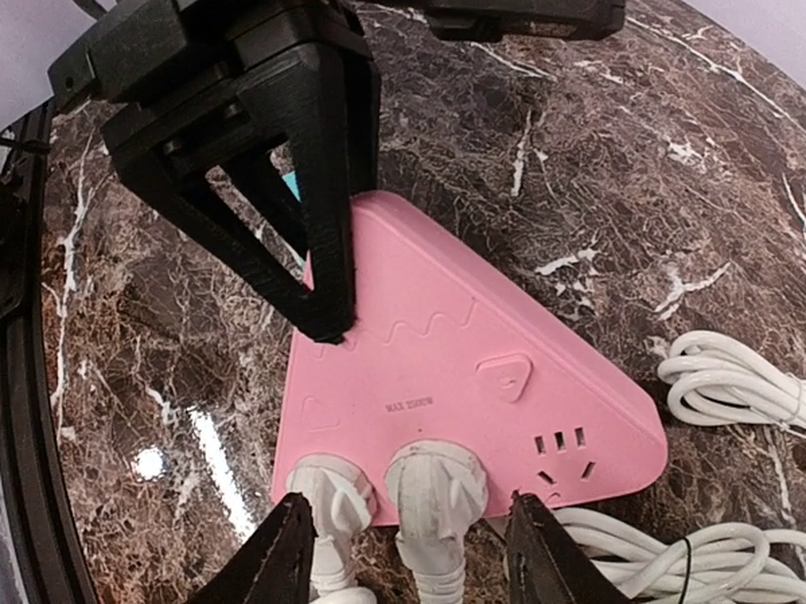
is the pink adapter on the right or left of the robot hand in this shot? right
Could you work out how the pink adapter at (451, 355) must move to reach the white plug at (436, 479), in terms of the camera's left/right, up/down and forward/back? left 0.4cm / down 3.7cm / back 0.3cm
